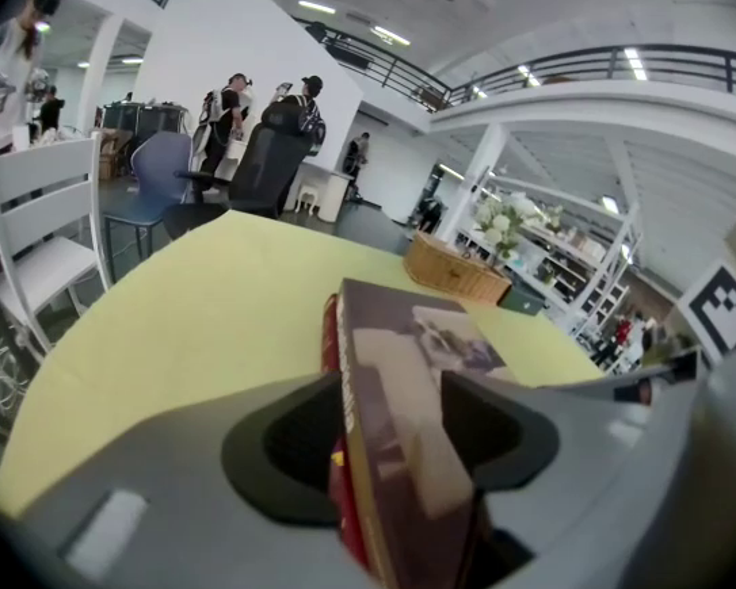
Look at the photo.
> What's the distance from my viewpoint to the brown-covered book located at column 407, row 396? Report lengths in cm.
The camera is 12.8 cm from the brown-covered book located at column 407, row 396.
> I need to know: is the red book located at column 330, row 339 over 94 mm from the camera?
yes
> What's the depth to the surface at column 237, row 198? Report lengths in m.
Somewhere near 1.034 m.
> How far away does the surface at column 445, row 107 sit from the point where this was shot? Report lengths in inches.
The camera is 138.5 in from the surface at column 445, row 107.
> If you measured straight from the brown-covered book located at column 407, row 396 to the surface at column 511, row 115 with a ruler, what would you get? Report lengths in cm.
About 329.8 cm, straight-line.
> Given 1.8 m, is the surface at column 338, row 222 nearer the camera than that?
no
